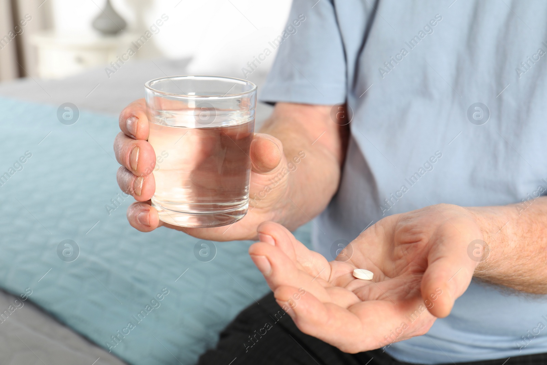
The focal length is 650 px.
the clear drinking glass seen at column 201, row 148 length estimate	98mm
camera-to-clear drinking glass seen at column 201, row 148 distance	415mm
required jaw opening for the clear drinking glass seen at column 201, row 148	62mm
